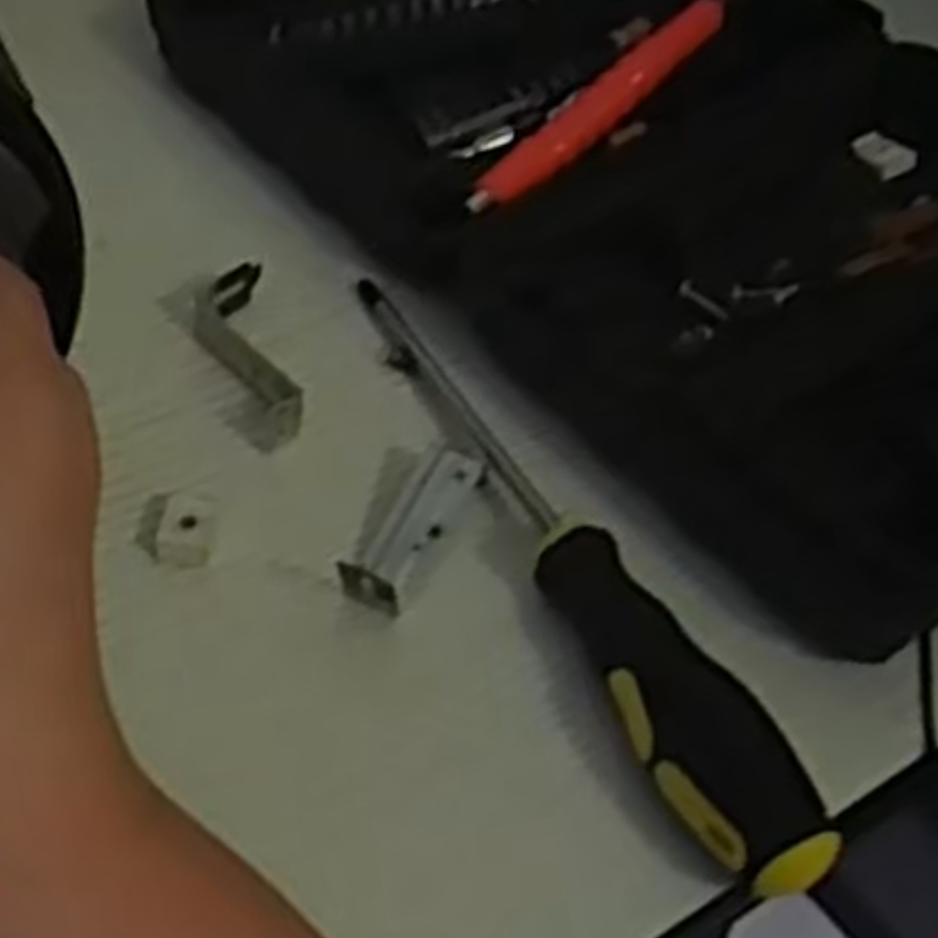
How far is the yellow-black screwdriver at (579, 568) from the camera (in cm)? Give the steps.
Opposite edges: (357, 281), (812, 887)
Real span parallel to the image plane ~ 20.1 cm
Span in pixels = sqrt((812 - 357)**2 + (887 - 281)**2) = 758 px
Focal length ~ 1590 px
Depth = focal length * real span / span in pixels = 1590 * 20.1 / 758 = 42.2 cm
